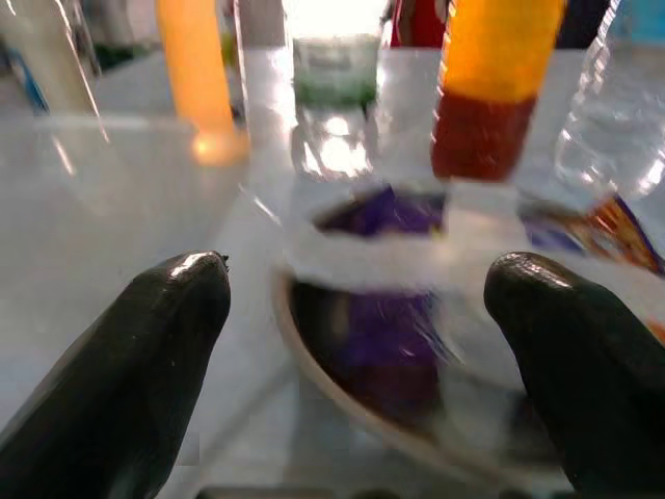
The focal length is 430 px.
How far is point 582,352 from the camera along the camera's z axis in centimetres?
6.7

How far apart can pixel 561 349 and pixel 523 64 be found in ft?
0.730

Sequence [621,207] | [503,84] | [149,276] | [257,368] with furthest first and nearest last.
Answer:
1. [503,84]
2. [621,207]
3. [257,368]
4. [149,276]

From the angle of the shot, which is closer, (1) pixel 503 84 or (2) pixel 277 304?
(2) pixel 277 304

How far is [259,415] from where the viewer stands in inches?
5.88

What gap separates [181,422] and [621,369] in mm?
70

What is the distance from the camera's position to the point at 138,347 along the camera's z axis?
0.201ft

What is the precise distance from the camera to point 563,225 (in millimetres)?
179

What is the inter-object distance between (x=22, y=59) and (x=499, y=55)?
319 mm

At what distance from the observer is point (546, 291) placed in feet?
0.268

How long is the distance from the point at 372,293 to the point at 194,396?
87 millimetres

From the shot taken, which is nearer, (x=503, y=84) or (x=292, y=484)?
(x=292, y=484)

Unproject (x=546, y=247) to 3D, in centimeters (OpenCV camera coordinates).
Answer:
(8.6, 0.0, 17.3)

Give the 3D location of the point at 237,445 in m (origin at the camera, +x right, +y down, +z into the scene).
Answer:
(-0.033, 0.066, 0.141)

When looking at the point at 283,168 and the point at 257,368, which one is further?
the point at 283,168

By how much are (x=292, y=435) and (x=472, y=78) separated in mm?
225

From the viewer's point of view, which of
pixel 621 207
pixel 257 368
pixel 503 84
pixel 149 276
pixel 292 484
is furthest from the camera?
pixel 503 84

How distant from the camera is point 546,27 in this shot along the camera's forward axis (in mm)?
231

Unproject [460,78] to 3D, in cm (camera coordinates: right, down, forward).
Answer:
(7.8, -10.6, 26.4)

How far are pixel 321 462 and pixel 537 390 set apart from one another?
0.083 m

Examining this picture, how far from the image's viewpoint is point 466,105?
0.270m

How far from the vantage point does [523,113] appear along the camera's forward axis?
266mm

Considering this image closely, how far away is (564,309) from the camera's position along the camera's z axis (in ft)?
0.244
